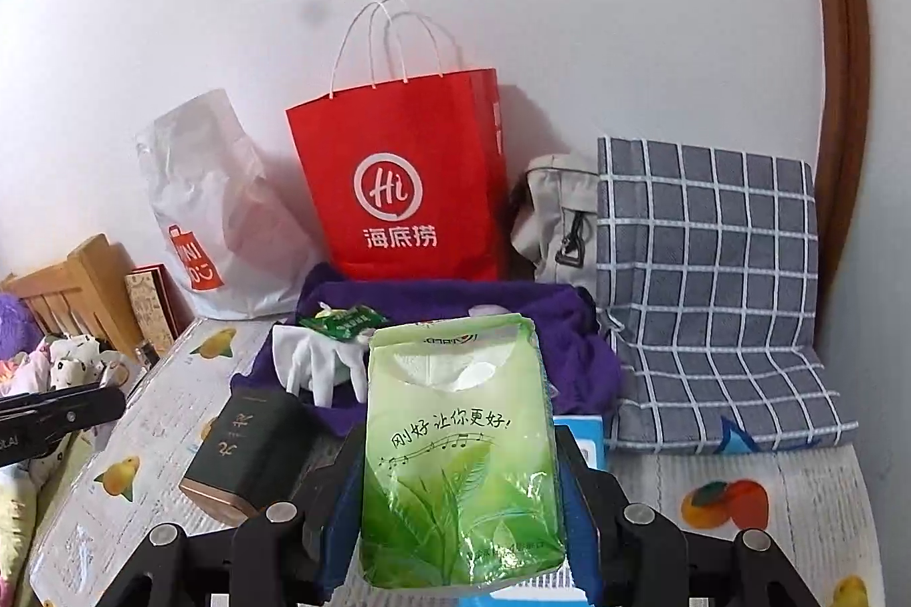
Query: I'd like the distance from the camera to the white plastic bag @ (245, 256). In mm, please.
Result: From where the picture was taken, the white plastic bag @ (245, 256) is about 467 mm away.
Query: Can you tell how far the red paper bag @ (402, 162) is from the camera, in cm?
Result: The red paper bag @ (402, 162) has a depth from the camera of 42.7 cm.
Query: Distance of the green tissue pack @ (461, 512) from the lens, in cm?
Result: The camera is separated from the green tissue pack @ (461, 512) by 9.2 cm.
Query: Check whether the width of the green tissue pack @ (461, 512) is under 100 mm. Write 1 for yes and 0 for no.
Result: 1
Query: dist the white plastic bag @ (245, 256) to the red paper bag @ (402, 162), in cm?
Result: The distance from the white plastic bag @ (245, 256) to the red paper bag @ (402, 162) is 23.1 cm.
